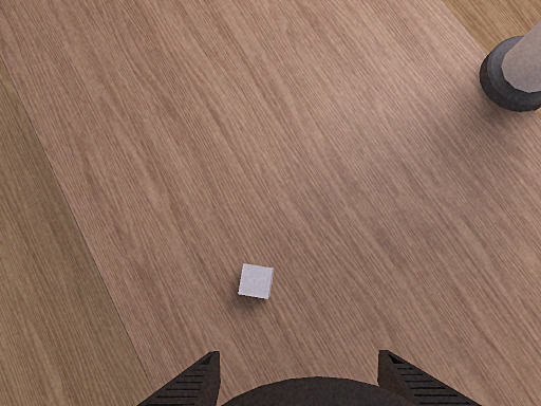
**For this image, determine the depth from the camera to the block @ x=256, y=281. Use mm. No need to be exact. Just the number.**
348

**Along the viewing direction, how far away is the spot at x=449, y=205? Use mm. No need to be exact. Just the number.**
380

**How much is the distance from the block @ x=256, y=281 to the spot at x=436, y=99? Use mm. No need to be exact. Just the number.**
309

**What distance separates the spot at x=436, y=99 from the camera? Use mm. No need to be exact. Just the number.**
405

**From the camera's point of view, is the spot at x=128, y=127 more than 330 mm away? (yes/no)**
Yes

